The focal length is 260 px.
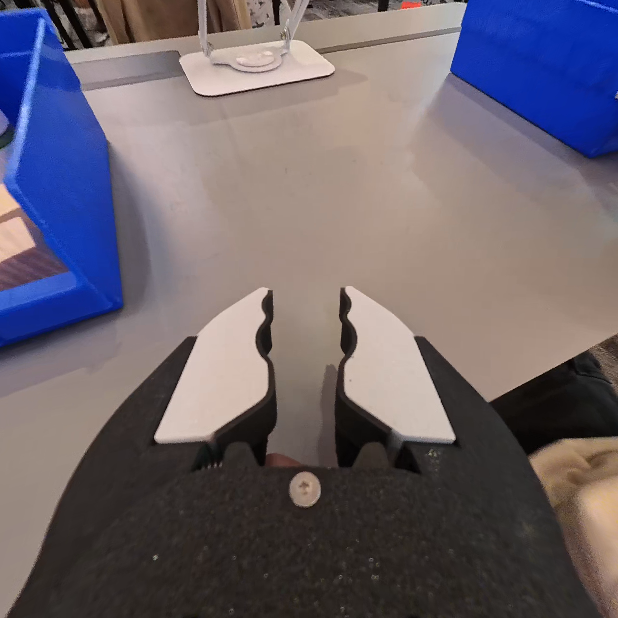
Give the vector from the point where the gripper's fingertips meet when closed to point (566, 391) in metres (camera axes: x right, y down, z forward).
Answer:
(0.300, 0.105, 0.157)

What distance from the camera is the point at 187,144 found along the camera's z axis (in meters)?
0.312

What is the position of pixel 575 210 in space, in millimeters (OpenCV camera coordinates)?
(261, -97, 254)

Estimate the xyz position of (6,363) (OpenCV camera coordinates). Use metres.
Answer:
(-0.204, 0.037, 0.175)

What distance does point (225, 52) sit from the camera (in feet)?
1.446

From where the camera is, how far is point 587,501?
7.13 inches

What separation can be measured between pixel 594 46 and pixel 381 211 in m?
0.284

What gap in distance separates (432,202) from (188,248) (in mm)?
238

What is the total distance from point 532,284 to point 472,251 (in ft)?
0.167

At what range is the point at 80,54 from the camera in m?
0.451

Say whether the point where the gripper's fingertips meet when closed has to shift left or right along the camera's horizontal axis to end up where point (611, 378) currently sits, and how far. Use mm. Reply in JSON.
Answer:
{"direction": "right", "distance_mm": 1051}

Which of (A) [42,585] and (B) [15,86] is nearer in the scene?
(A) [42,585]

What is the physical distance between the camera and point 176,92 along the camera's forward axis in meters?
0.380

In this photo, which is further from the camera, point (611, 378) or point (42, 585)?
point (611, 378)

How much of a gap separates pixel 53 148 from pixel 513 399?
1.513ft

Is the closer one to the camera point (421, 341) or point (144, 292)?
point (421, 341)

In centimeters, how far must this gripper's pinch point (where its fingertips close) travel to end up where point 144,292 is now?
14.2

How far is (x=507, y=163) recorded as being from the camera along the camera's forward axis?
0.962ft

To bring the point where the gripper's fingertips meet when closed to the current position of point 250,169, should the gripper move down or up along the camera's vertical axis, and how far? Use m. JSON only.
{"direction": "up", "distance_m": 0.145}

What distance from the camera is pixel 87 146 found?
228 millimetres

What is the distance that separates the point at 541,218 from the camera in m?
0.248

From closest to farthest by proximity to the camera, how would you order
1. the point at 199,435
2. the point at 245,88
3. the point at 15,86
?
the point at 199,435
the point at 15,86
the point at 245,88

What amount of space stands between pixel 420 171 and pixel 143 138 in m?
0.332

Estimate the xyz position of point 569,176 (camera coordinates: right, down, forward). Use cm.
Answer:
(28.3, -14.4, 28.2)

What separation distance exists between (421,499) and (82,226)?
0.726 feet

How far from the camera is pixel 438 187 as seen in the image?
0.272m

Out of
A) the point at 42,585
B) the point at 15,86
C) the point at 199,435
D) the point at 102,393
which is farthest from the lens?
the point at 15,86
